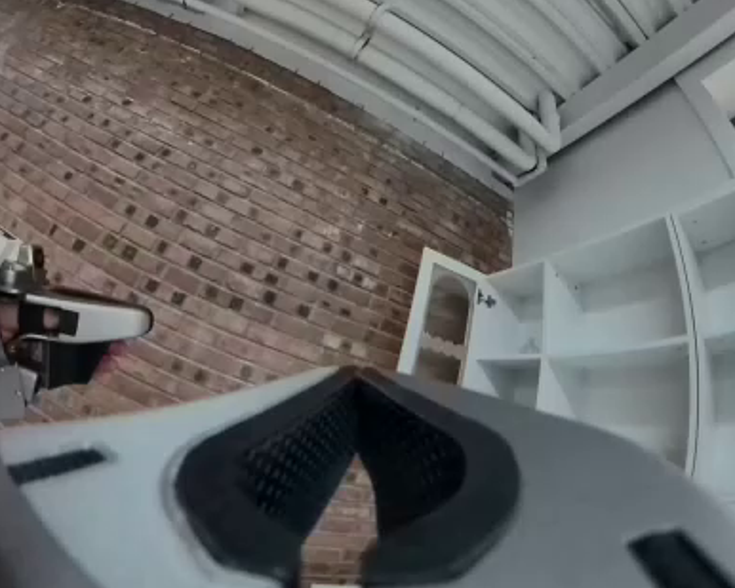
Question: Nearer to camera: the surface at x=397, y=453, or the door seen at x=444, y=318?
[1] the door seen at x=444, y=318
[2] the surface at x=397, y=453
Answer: [2]

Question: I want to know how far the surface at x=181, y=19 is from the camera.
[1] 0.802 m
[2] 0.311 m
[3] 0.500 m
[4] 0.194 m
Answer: [1]

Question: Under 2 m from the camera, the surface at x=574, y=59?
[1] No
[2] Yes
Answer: [2]

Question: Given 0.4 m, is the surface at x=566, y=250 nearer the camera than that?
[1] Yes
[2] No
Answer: [2]

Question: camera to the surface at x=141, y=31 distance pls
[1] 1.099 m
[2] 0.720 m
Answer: [2]

